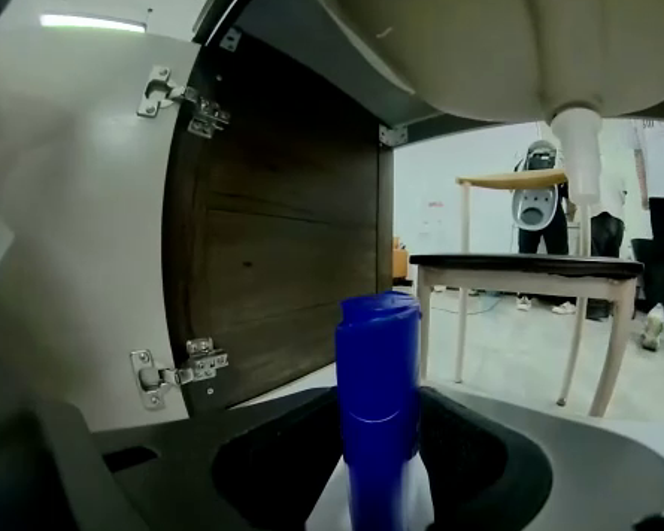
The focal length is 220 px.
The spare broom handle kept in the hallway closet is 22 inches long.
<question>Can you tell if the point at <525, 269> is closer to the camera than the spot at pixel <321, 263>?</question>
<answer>Yes.</answer>
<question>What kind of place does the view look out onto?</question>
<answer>A bright, white-walled room</answer>
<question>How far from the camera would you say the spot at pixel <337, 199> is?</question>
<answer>0.397 meters.</answer>
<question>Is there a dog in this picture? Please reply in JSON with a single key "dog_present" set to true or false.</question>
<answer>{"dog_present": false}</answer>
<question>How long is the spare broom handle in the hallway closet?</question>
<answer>22 inches</answer>
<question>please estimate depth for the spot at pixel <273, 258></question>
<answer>0.312 meters.</answer>
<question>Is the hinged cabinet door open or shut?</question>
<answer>Open</answer>
